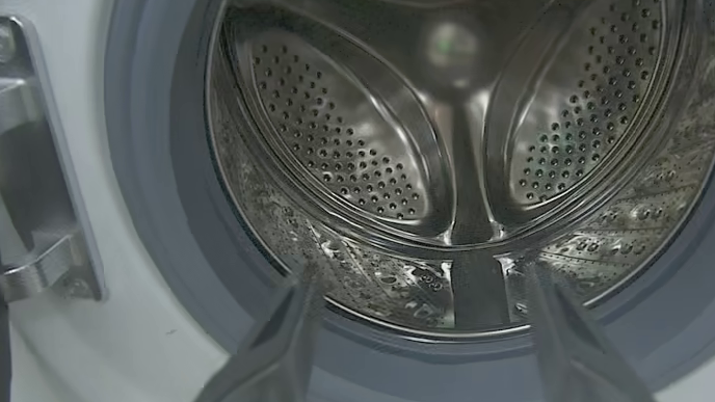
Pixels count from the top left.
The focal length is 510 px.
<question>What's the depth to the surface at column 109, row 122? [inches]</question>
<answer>10.0 in.</answer>
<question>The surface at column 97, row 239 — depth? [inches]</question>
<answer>11.3 in.</answer>
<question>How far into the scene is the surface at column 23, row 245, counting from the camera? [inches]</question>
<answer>10.6 in.</answer>
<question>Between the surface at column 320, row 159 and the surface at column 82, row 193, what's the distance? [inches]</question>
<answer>16.4 in.</answer>
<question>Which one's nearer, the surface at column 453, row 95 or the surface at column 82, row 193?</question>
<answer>The surface at column 82, row 193.</answer>
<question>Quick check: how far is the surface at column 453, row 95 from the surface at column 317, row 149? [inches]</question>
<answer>7.4 in.</answer>
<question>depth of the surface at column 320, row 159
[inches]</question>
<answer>26.7 in.</answer>
